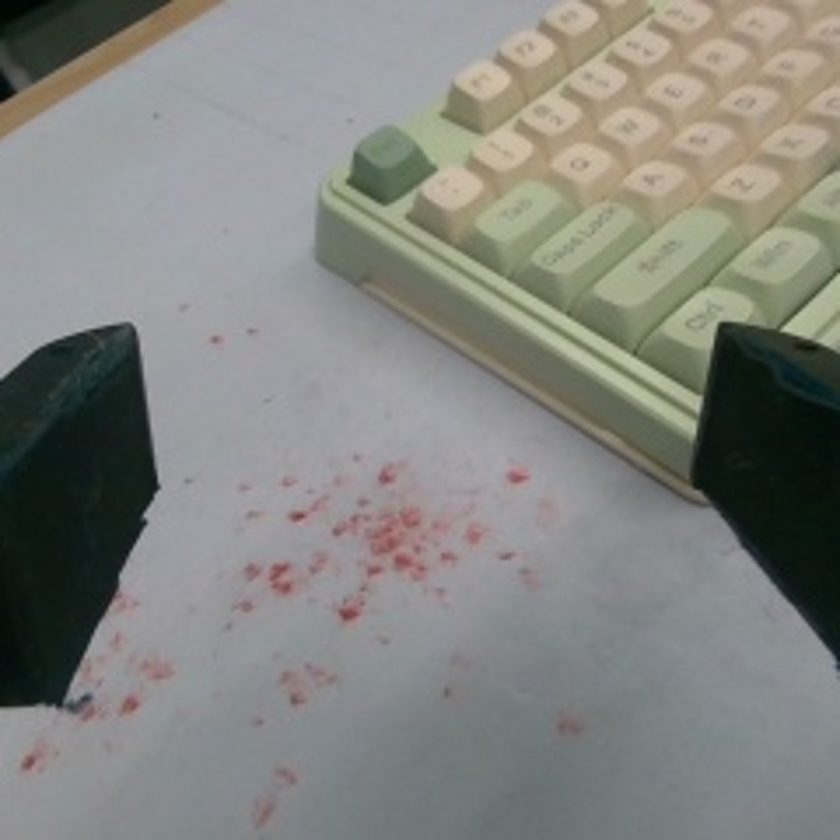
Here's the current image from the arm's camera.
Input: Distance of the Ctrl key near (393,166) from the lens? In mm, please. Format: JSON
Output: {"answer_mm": 208}
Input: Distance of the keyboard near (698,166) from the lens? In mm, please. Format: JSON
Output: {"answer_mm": 188}
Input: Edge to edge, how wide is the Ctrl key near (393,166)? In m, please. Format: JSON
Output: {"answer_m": 0.020}
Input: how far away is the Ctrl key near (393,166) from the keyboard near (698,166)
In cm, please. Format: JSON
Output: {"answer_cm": 7.8}
